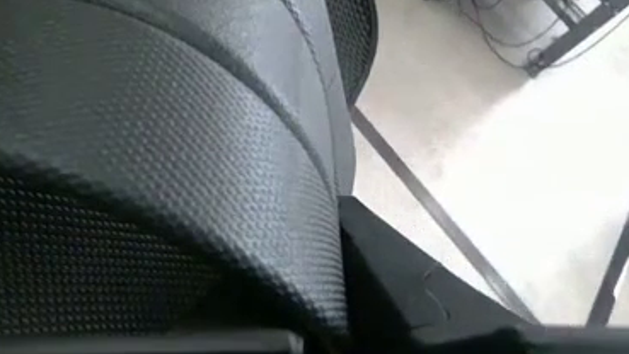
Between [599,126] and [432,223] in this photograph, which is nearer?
[432,223]

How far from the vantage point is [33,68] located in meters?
0.061

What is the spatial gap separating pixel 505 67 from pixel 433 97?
2.256ft

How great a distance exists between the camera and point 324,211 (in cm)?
8.1

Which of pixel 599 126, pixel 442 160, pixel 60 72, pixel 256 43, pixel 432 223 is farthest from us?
pixel 599 126

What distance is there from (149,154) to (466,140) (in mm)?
2286

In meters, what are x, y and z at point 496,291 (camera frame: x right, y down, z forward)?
(0.596, 0.375, 1.912)

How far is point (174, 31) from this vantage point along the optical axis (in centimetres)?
7.4

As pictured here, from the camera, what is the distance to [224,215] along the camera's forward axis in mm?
63

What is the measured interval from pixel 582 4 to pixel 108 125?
3.414 meters

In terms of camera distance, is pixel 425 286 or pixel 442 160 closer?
pixel 425 286

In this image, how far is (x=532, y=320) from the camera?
1.946 m

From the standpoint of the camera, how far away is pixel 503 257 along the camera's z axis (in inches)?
79.71

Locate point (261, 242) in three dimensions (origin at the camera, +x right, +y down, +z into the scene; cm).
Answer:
(-0.6, 0.7, 6.4)

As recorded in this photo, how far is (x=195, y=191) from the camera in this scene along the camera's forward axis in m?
0.063

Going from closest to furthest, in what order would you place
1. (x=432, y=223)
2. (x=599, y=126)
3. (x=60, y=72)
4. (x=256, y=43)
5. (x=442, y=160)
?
(x=60, y=72) < (x=256, y=43) < (x=432, y=223) < (x=442, y=160) < (x=599, y=126)

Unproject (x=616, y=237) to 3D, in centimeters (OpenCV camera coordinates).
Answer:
(130.8, 25.7, 253.6)

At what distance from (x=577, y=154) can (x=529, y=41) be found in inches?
26.07

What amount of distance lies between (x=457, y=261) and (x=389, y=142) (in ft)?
1.501

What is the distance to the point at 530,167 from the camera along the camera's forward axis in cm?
243.3

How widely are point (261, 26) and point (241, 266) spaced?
0.044 metres

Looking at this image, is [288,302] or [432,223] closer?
[288,302]

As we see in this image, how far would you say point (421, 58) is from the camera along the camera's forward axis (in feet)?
7.845
